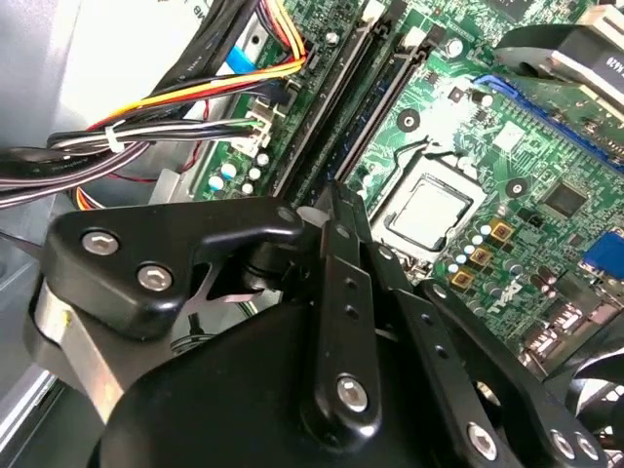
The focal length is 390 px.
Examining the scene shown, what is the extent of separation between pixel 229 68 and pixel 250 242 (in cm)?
8.3

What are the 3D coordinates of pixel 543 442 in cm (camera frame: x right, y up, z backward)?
(4.8, -4.4, -7.9)

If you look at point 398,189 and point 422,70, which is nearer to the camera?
point 422,70

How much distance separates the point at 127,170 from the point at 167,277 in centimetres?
17.0

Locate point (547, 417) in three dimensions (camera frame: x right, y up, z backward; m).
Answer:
(0.053, -0.042, -0.086)

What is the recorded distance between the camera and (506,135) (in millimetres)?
202

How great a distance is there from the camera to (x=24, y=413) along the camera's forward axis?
0.529 feet

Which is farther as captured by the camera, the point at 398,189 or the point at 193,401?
the point at 398,189

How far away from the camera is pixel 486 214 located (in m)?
0.222

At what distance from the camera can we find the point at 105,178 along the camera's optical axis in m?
0.219

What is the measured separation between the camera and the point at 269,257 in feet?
0.369

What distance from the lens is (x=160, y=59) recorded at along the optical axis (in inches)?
7.77

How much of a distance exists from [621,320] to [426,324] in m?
0.161

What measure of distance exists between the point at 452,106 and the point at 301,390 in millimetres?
173

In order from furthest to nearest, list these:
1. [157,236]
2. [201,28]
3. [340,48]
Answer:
[340,48], [201,28], [157,236]

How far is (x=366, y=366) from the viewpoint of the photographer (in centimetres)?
7.2

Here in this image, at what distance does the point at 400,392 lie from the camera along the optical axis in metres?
0.079

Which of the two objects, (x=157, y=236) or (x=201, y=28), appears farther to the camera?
(x=201, y=28)

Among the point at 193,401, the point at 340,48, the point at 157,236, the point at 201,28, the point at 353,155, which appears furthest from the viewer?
the point at 353,155

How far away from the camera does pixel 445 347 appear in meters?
0.088

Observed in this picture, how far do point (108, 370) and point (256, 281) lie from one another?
5.3cm

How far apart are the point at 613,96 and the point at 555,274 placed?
14.7cm

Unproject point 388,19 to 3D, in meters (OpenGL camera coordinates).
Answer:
(0.033, 0.089, -0.161)
